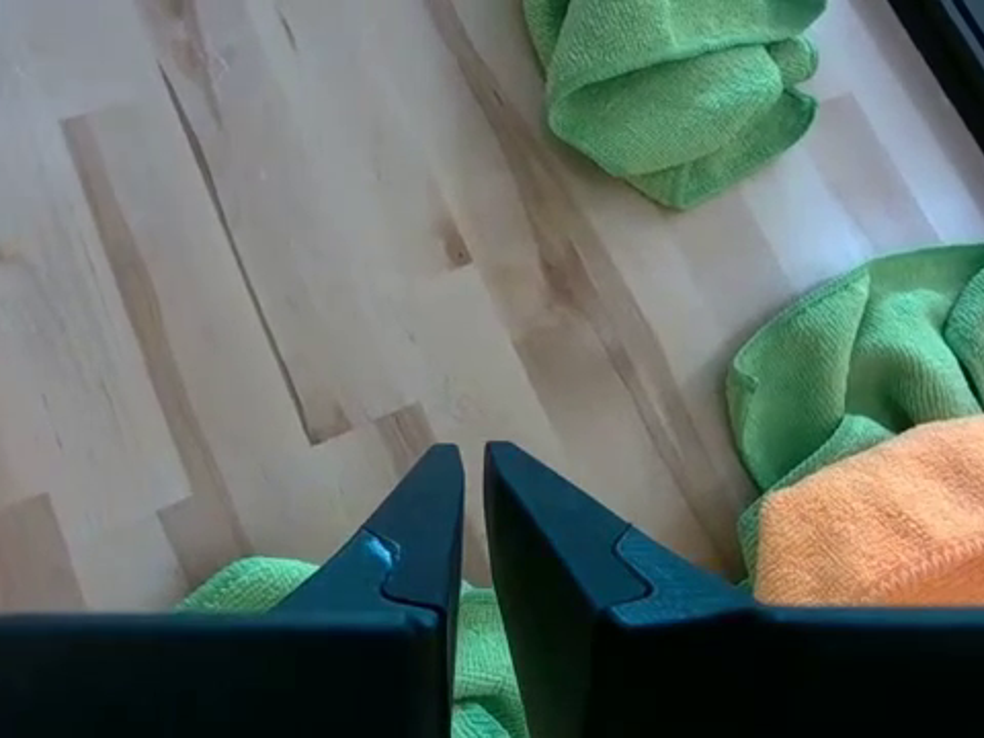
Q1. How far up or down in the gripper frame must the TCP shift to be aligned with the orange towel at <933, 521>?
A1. Down by 6.2 cm

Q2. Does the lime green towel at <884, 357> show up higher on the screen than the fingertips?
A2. Yes

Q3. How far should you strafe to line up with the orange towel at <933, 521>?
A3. Right by 14.8 cm

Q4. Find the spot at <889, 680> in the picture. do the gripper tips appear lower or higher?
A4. Higher

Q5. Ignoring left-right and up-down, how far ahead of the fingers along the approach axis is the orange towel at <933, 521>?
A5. 7.9 cm

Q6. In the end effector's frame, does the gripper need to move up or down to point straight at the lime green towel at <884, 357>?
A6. Down

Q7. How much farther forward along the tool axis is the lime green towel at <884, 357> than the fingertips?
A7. 15.6 cm

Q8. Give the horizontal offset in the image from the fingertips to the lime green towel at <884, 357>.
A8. Right by 17.7 cm

